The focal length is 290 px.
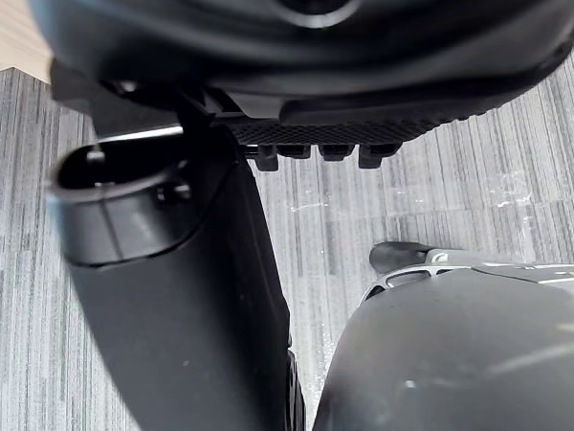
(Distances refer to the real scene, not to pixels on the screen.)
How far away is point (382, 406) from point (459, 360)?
1.50 inches

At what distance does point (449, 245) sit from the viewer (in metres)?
0.540

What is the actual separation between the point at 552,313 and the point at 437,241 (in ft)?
1.457

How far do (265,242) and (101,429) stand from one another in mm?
912

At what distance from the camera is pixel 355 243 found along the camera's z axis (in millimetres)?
577

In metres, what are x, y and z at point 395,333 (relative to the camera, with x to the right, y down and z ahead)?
(0.055, 0.060, 0.145)

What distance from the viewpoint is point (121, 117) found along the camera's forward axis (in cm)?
4.0

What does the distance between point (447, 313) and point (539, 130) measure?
1.855 ft

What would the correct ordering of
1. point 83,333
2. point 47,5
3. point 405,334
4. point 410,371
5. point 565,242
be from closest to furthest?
point 47,5 → point 410,371 → point 405,334 → point 565,242 → point 83,333

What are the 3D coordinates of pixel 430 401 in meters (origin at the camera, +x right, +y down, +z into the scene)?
(0.052, 0.067, 0.102)

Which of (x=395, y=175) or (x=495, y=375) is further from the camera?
(x=395, y=175)

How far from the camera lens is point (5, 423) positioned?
76.4cm

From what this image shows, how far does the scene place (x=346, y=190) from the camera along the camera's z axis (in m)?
0.590

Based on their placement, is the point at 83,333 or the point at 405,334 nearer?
the point at 405,334

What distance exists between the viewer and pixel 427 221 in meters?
0.551

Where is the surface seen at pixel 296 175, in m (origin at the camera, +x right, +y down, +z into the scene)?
(0.020, -0.084, 0.620)

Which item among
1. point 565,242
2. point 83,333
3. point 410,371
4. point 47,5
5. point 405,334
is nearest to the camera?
point 47,5

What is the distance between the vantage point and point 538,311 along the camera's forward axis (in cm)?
13.4

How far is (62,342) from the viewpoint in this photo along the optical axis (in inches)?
28.81

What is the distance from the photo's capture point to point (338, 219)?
58.9 centimetres

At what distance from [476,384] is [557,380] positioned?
0.084 ft

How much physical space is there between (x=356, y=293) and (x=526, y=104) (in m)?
0.476
